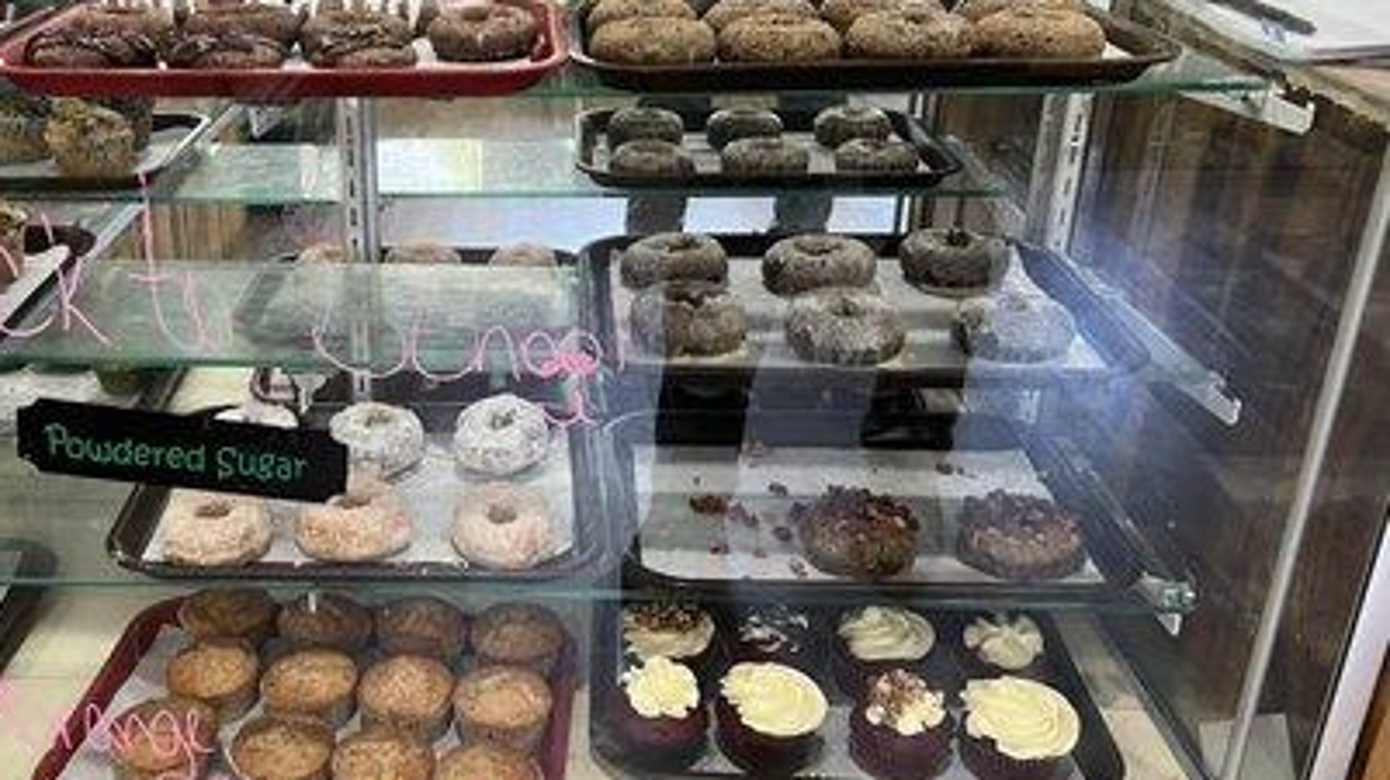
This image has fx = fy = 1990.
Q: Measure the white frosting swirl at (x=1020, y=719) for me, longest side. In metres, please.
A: 0.081 m
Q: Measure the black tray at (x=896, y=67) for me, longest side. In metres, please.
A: 0.350 m
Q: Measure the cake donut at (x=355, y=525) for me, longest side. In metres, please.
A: 0.079 m
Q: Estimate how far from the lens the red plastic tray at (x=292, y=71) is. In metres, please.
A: 1.145 m
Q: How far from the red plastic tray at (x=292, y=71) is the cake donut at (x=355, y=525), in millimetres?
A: 345 mm
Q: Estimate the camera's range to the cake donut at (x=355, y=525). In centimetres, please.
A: 135.3 cm
